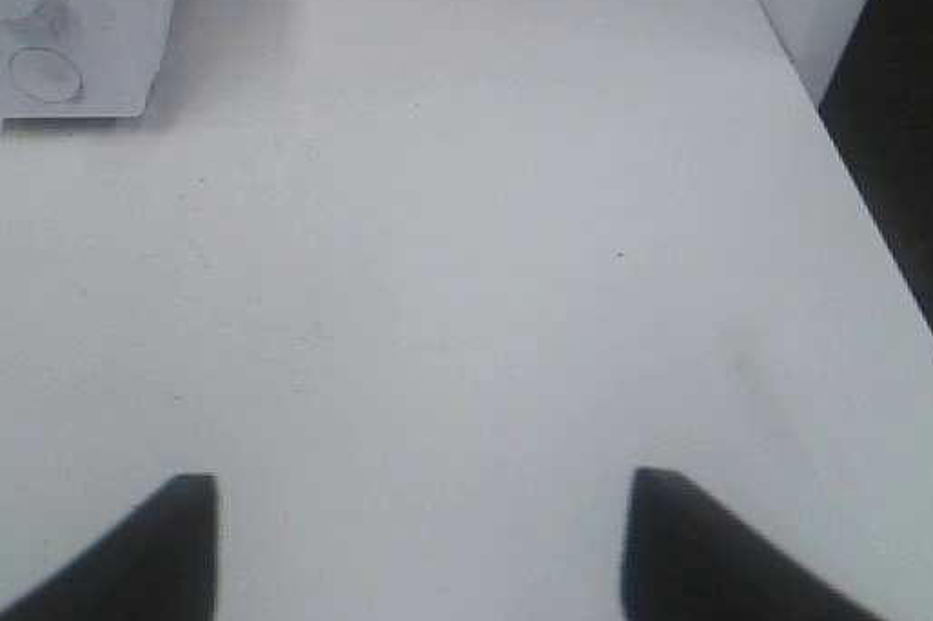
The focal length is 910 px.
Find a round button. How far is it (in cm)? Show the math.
Location: (44, 73)
Endpoints: (9, 75), (80, 75)
Size in pixels = 80 − 9 = 71 px
Physical size ≈ 3.7 cm
Depth = focal length × physical size / size in pixels = 910 × 3.7 / 71 = 47.4 cm
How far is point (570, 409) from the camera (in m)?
0.420
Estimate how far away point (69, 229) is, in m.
0.486
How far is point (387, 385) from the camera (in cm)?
42.6
